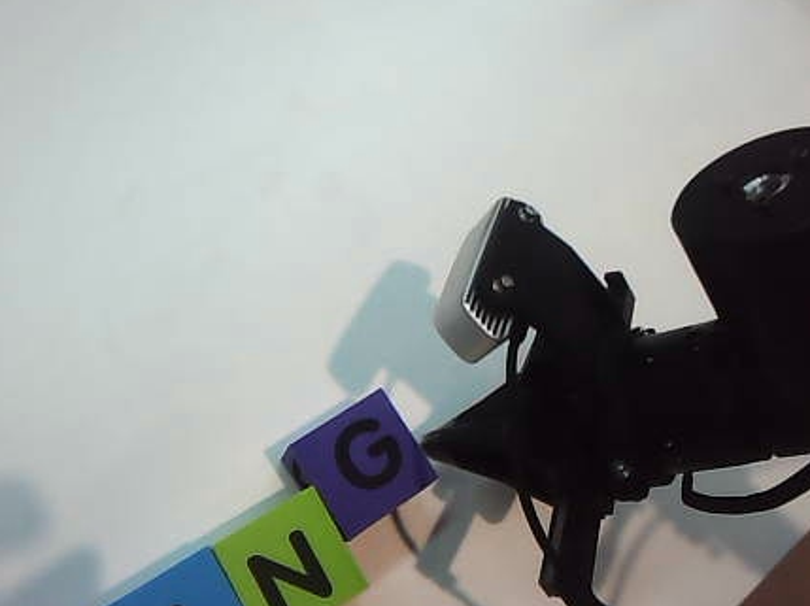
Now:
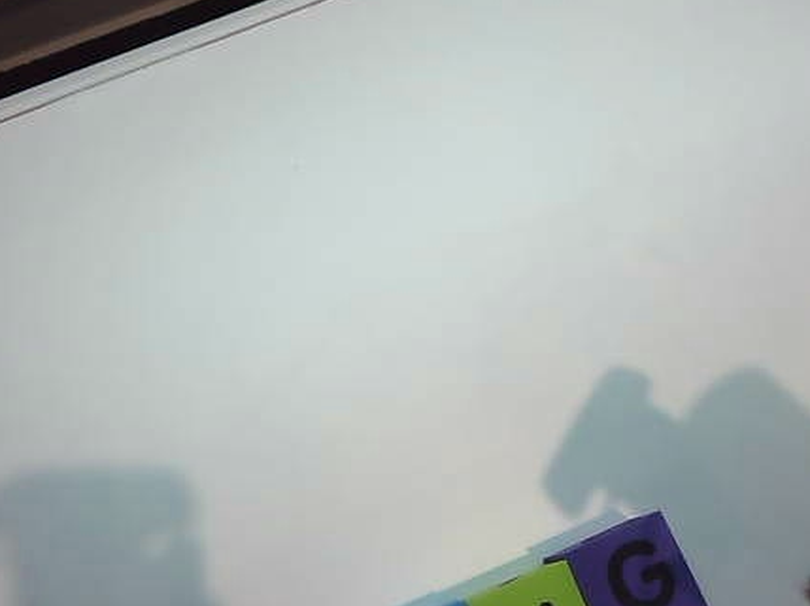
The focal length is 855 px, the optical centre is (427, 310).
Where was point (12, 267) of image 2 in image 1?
out of view
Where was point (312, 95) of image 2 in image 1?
out of view
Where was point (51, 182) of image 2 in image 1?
out of view
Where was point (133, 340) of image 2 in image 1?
out of view
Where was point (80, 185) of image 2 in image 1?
out of view
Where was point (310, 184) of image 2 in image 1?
out of view
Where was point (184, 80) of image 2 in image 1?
out of view
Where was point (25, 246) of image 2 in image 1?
out of view
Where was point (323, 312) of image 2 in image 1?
out of view
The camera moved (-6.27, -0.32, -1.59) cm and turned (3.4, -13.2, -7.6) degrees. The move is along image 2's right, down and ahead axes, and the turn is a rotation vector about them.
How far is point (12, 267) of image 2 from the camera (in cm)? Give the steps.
In image 1: out of view, so can't triangulate
Depth by eye: about 47.2 cm
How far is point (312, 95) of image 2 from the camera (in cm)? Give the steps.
In image 1: out of view, so can't triangulate
Depth by eye: about 51.6 cm
